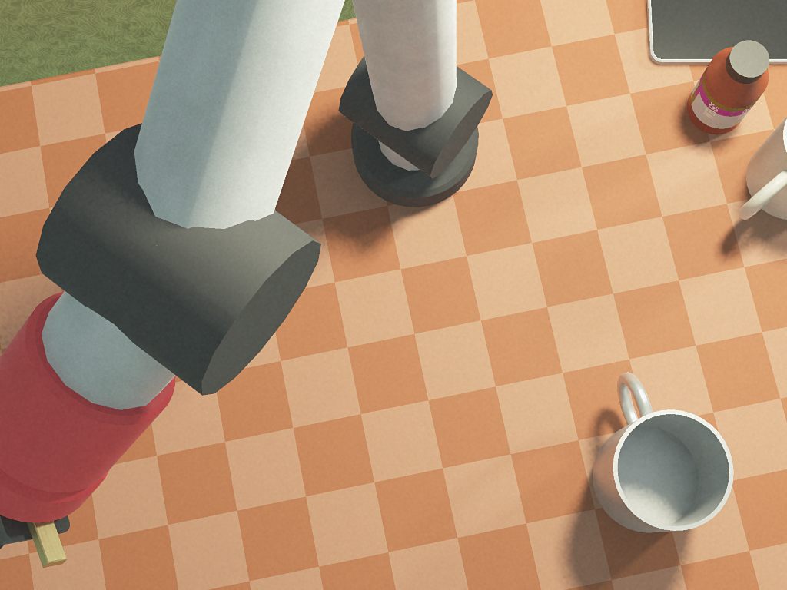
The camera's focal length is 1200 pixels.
Along the viewing direction, how far away is the bottle at (729,87)? I need it in cm. Tell me briefly.
Estimated at 92.4 centimetres.
camera distance: the mug at (770,174) less than the spot at (250,25)? Answer yes or no.
No
What depth would a depth sensor at the camera report for the spot at (470,440)? I need it in cm. Tell me briefly.
Around 95.0 centimetres.
